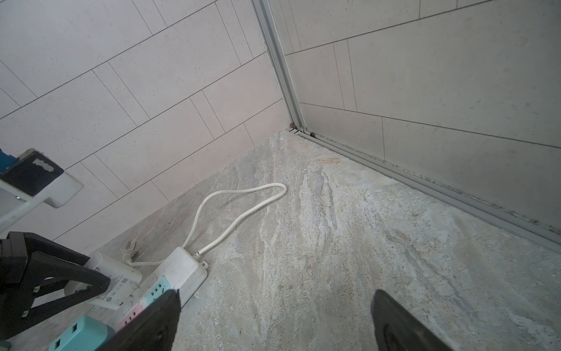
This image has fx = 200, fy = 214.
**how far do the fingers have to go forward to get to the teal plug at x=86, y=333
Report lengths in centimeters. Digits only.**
7.2

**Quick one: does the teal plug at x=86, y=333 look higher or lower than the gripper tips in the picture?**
lower

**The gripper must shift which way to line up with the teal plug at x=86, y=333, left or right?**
left

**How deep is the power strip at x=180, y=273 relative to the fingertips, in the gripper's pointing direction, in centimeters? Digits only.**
14.9

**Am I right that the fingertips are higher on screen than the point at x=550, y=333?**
yes

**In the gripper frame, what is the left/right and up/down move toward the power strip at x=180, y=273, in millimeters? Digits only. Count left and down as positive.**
(142, 157)

